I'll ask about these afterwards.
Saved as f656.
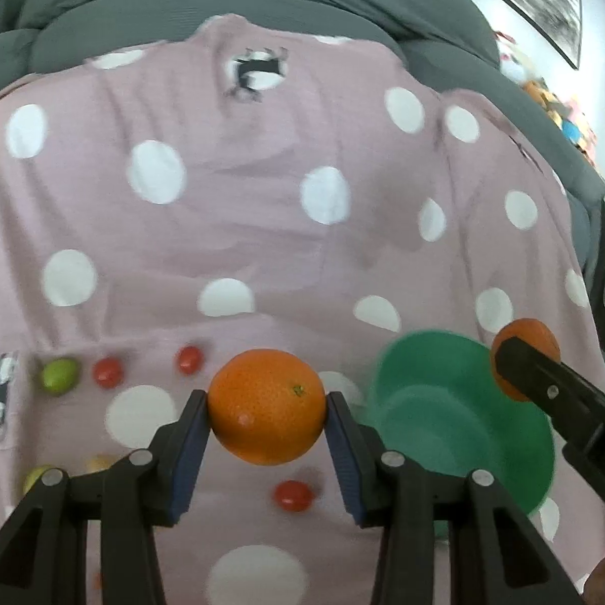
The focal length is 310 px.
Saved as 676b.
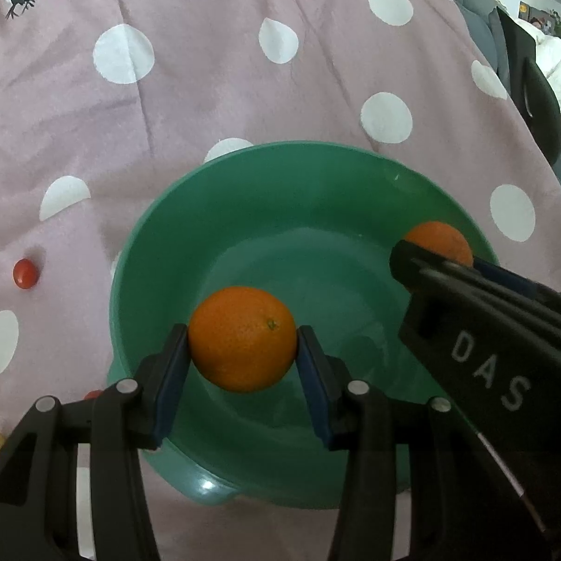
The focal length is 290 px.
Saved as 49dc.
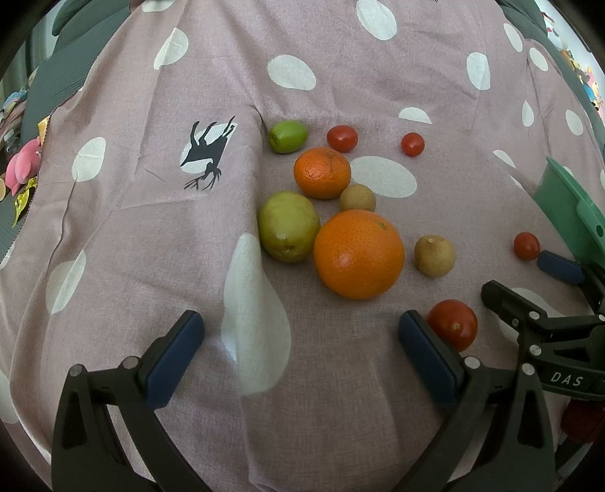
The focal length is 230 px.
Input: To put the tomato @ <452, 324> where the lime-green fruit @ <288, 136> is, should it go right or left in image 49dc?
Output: left
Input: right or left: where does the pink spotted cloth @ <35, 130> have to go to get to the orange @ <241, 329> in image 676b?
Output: right
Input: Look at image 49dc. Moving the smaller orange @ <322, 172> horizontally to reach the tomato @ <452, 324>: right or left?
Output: right
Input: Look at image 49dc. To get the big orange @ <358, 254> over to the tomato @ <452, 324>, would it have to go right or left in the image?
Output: right
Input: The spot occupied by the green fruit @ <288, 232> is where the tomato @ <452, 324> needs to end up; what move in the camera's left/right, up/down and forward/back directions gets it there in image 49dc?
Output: 0.07 m left / 0.04 m up / 0.03 m forward
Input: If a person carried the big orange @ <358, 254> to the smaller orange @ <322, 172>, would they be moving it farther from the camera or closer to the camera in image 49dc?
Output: farther
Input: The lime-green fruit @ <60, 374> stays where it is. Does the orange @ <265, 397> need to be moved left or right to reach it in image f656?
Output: left
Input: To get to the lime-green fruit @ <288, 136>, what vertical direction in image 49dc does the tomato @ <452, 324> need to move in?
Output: up
